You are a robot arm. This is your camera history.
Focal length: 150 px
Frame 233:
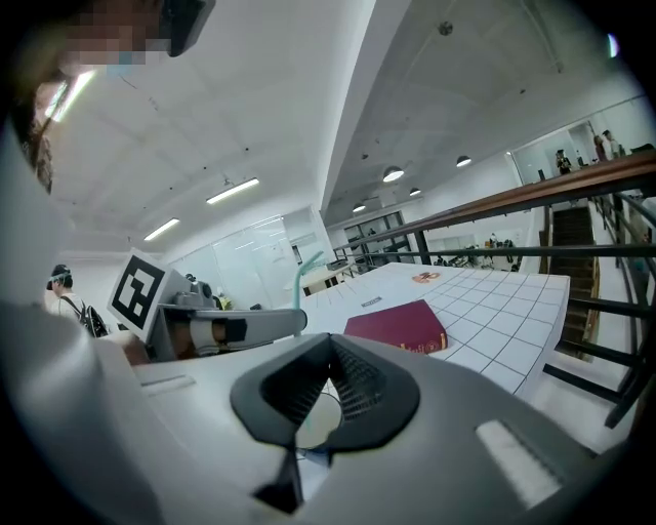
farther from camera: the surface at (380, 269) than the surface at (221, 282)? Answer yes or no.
no

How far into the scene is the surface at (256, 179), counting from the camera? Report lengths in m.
2.7 m

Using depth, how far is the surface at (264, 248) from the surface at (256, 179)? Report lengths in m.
1.8 m

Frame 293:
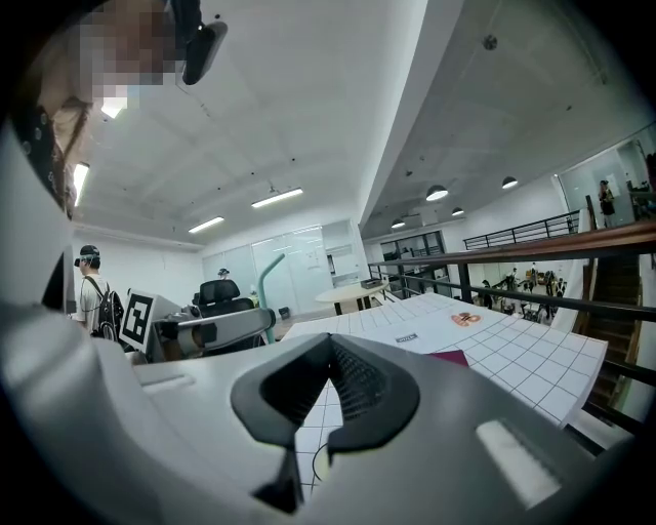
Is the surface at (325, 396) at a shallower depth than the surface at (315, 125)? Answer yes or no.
yes

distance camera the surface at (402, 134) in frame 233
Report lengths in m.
3.2 m

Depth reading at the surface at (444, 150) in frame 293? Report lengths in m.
2.8 m

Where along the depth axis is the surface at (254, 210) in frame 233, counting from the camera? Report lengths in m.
3.8 m

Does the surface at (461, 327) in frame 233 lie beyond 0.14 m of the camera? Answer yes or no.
yes

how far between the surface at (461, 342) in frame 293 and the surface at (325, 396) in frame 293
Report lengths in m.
0.4 m

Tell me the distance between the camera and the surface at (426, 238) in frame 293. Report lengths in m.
5.5 m

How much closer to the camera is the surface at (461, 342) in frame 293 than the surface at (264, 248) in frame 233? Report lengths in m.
3.5 m

